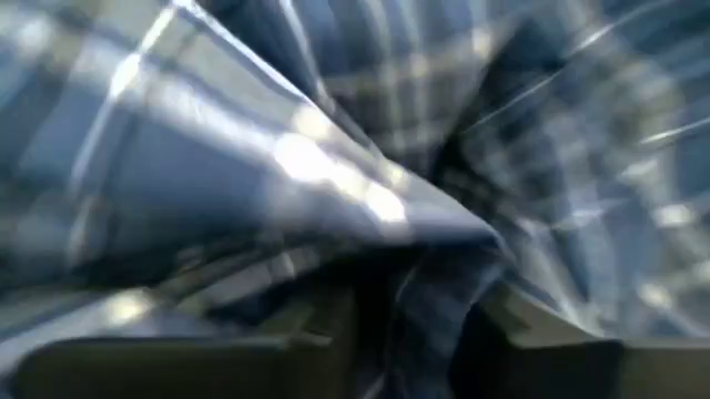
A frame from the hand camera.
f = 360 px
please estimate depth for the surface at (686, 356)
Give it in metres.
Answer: ~0.034 metres.
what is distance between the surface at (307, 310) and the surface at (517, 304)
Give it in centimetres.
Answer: ~4.0 centimetres.
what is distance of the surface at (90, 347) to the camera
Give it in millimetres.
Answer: ~35 millimetres.
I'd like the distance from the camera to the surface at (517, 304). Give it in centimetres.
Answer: ~6.9 centimetres.
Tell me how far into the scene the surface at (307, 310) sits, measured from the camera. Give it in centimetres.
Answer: ~6.7 centimetres.
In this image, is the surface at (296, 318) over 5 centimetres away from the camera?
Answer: Yes.
